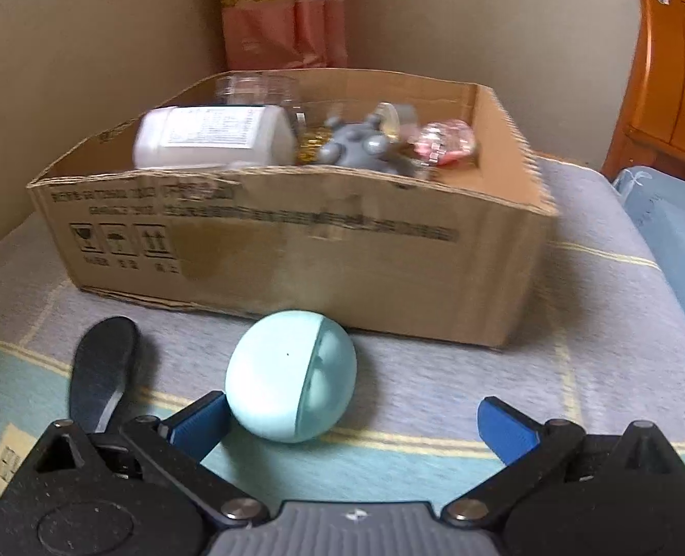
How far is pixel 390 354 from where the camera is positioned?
0.549ft

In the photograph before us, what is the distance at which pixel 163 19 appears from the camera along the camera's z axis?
0.462 meters

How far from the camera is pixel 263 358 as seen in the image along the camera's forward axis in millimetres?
125

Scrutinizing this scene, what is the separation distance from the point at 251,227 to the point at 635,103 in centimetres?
91.3

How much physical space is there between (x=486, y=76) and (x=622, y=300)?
0.842m

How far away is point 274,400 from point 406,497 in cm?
5.9

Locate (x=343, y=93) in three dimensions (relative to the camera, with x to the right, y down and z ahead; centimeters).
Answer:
(0.0, -17.1, 32.6)

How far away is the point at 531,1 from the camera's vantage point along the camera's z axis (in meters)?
0.660

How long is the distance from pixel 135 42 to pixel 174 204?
1.604 feet

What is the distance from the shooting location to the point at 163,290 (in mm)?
179

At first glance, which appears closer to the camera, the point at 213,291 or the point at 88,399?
the point at 88,399

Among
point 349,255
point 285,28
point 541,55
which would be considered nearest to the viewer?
point 349,255

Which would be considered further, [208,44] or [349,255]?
[208,44]

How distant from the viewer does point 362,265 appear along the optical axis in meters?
0.144

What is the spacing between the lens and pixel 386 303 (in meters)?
0.155

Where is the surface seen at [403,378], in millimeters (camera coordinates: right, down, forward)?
(26, 43, 159)

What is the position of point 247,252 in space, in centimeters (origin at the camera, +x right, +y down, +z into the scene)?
(-3.8, -1.1, 15.1)

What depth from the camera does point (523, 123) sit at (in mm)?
879

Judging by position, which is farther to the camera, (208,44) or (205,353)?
(208,44)

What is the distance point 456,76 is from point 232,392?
967mm

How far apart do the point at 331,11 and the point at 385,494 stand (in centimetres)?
77.3

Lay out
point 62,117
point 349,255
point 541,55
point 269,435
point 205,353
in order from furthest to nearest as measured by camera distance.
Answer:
point 541,55 → point 62,117 → point 205,353 → point 349,255 → point 269,435

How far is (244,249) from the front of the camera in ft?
0.495
